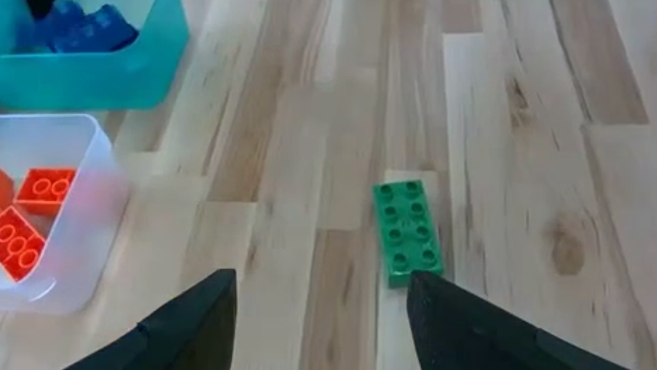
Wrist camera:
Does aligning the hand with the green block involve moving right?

yes

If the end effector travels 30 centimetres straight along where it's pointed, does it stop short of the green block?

no

